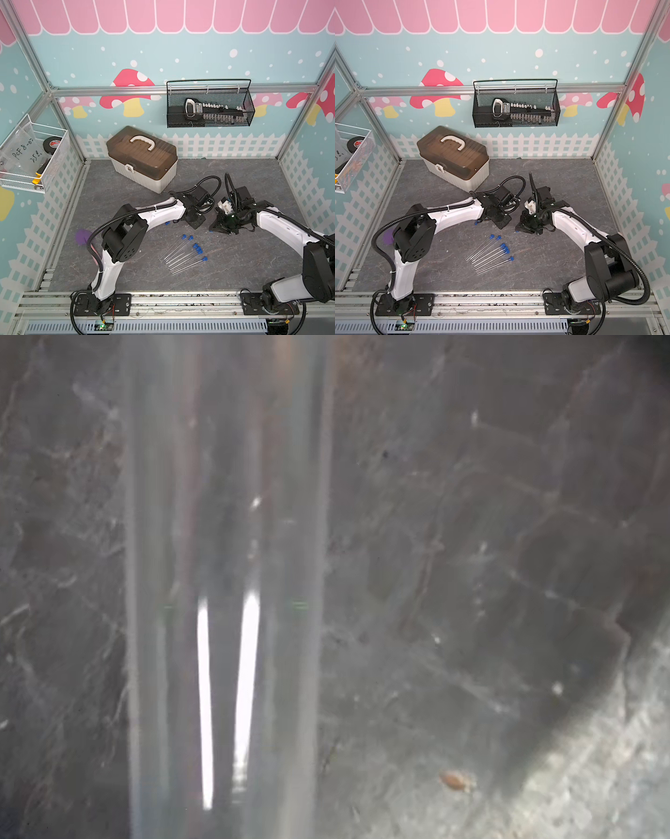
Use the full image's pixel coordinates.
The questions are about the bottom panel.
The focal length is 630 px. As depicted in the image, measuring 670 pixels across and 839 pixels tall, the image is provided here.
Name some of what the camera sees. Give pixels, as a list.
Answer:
- clear test tube (223, 634)

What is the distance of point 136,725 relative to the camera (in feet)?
0.37

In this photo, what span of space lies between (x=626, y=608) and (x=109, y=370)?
0.10 m

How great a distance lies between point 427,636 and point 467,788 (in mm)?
28

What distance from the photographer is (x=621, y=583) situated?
0.13m

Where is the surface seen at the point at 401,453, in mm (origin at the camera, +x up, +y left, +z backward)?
(22, -10, -122)

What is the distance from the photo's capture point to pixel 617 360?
12.8cm

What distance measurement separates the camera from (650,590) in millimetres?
130

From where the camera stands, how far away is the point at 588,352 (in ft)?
0.42

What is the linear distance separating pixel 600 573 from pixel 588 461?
19 millimetres

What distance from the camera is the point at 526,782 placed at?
0.415 feet

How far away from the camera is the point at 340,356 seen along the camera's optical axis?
0.12 m

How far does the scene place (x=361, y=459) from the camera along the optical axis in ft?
0.40

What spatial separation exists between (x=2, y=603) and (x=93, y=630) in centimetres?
1.8

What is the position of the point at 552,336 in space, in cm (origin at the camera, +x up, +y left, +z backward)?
(4.1, -3.7, -12.6)
